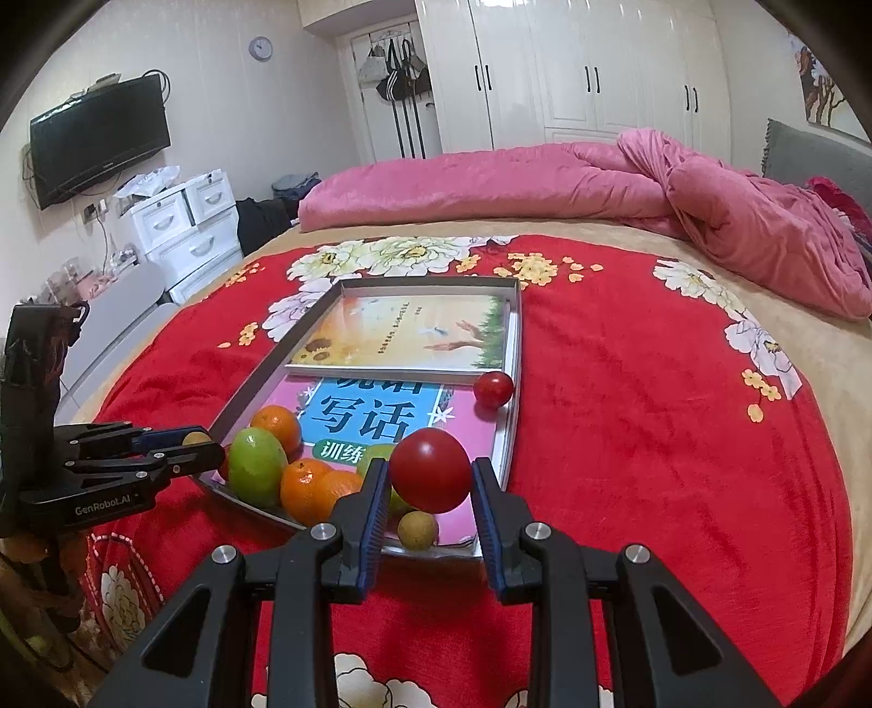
The small brown fruit at pixel (417,530) stays put; to reach it, must the small red tomato at pixel (492,388) move farther from the camera or closer to it?
Answer:
Closer
The small brown fruit at pixel (417,530) stays where it is. Does the small red tomato at pixel (492,388) need to move up or down in the image to get there?
Answer:
Down
Seen from the camera, does the grey tray at pixel (247,388) appear farther or closer than the small brown fruit at pixel (417,530)?
Answer:
Farther
Does the small red tomato at pixel (492,388) exceed the width that fits between gripper fingers opened to 10 millimetres?
Answer:
Yes
Tell me whether the small brown fruit at pixel (417,530) needs to go down or up in the image to reach the grey tray at pixel (247,388).
Answer:
Up
Which way across the photo must the small brown fruit at pixel (417,530) be dragged so that it reaches the grey tray at pixel (247,388)? Answer right or left.
Answer:
Left
Relative to the grey tray at pixel (247,388), tell me if the small red tomato at pixel (492,388) is right or left in the image.
Answer:
Right
